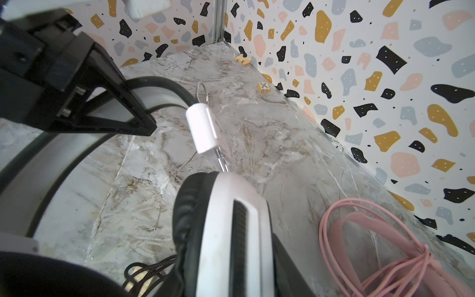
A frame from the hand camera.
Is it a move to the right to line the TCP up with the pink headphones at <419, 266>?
Yes.
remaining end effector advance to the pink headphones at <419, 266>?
8.8 centimetres.
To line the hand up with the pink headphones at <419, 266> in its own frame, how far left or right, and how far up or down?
Right by 29.0 centimetres, then down by 18.2 centimetres.
